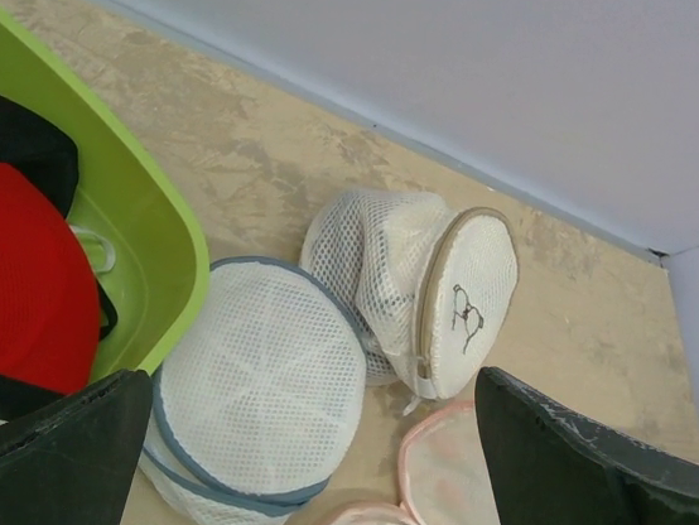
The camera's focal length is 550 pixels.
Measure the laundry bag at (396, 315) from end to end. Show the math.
True size ≈ 16.0 cm
Edges: (379, 384), (428, 192)
Size in pixels = √((428 − 379)² + (384 − 192)²) = 198 px
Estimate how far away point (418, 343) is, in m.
0.383
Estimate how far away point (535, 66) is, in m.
0.516
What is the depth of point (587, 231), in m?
0.759
